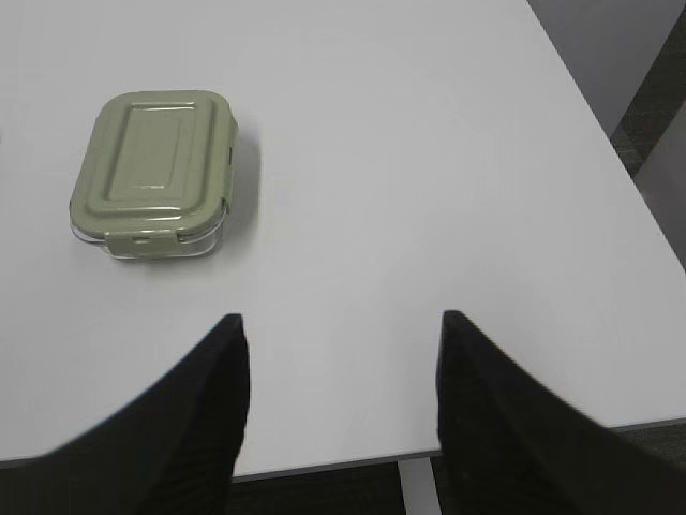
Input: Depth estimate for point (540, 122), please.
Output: 493 mm from the camera.
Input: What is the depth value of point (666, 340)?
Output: Its depth is about 369 mm.
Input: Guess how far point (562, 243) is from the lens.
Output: Somewhere near 414 mm.
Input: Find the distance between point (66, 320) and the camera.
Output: Approximately 361 mm.
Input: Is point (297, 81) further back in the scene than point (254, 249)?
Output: yep
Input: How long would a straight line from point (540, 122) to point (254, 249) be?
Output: About 292 mm, straight-line.
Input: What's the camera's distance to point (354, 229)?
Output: It's 414 mm away.
